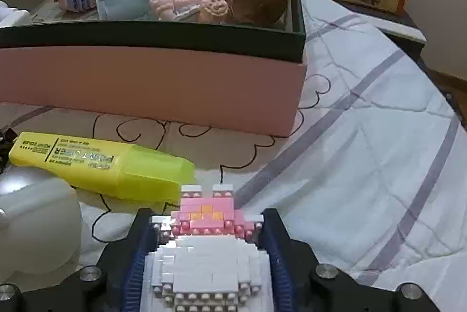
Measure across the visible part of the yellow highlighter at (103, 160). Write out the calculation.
Actual span ≈ 2.5 cm
Opposite edges: (94, 193), (110, 140)
Span in the image = √((110 − 94)² + (193 − 140)²) = 55 px
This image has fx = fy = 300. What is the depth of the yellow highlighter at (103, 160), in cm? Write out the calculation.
Distance from the camera = focal length × actual span / span in the image = 300 × 2.5 / 55 = 13.6 cm
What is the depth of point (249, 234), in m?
0.104
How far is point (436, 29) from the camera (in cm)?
108.4
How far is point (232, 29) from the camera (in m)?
0.112
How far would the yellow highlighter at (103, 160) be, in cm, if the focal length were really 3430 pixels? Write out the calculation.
Distance from the camera = focal length × actual span / span in the image = 3430 × 2.5 / 55 = 155.9 cm
